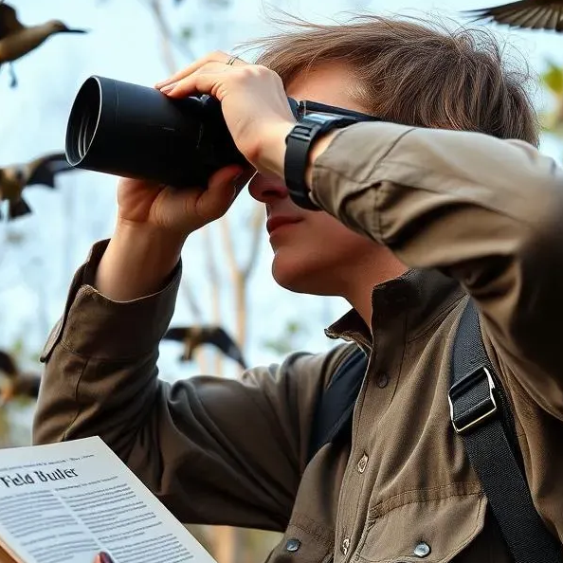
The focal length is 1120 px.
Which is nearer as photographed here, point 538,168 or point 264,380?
point 538,168

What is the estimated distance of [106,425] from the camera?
197cm

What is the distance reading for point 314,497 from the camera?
1.73 metres

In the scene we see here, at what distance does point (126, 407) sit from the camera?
78.1 inches

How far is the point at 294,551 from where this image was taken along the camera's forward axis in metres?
1.66

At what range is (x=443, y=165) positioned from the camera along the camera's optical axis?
1.21 metres

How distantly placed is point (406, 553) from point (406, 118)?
77 cm

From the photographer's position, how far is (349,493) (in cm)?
162

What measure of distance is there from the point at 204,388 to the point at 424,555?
85cm

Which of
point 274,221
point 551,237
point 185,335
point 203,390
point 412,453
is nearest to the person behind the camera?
point 551,237

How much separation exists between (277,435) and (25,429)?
27.7 feet

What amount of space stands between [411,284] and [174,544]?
53 cm

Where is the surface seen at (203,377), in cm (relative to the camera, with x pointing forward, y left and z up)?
(218, 15, -19)

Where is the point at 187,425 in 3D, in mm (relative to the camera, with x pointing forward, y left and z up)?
(2057, 172, -262)

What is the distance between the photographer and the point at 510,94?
6.58 feet

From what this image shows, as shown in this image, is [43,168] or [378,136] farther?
[43,168]

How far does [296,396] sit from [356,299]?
38 centimetres

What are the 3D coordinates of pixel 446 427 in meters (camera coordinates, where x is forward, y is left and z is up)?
(1.47, -0.22, -0.19)

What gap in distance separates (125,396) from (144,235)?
29 cm

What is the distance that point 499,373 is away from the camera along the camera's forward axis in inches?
54.8

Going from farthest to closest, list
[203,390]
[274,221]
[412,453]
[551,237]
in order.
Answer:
[203,390], [274,221], [412,453], [551,237]

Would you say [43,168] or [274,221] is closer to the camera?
[274,221]

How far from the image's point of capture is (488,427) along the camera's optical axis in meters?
1.36
